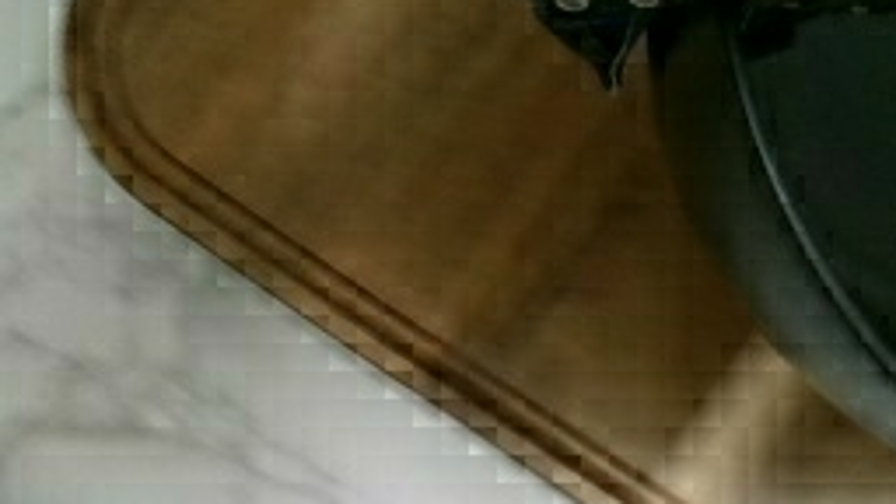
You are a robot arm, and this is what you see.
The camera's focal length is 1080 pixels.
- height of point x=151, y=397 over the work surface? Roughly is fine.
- 0 mm
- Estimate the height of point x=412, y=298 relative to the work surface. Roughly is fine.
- 15 mm
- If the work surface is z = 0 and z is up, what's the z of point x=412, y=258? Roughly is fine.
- 15 mm
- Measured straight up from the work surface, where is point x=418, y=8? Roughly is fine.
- 15 mm
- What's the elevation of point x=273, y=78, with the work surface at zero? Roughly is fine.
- 16 mm
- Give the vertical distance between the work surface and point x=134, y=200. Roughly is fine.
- 0 mm
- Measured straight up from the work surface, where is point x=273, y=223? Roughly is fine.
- 16 mm
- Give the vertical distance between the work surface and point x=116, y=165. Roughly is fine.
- 17 mm
